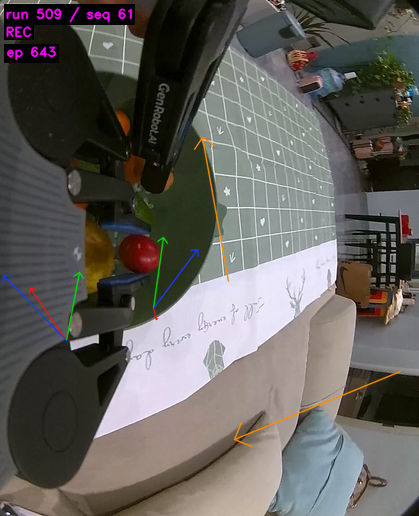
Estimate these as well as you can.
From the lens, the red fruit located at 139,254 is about 13.3 cm away.
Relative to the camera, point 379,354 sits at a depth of 162.8 cm.
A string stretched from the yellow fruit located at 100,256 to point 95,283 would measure 2.1 cm.
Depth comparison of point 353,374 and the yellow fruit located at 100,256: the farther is point 353,374.
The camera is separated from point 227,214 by 35.1 cm.
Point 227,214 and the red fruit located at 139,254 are 23.8 cm apart.
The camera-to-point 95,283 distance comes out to 16.7 cm.
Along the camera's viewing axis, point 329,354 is 67.1 cm out.
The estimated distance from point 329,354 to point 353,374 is 263.6 cm.
